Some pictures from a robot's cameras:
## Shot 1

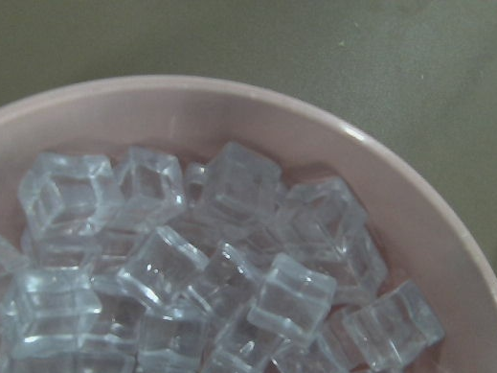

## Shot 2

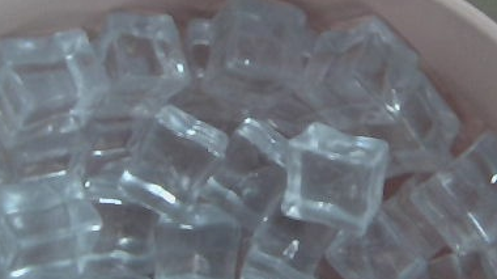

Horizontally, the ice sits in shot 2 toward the right.
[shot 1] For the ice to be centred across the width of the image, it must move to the right.
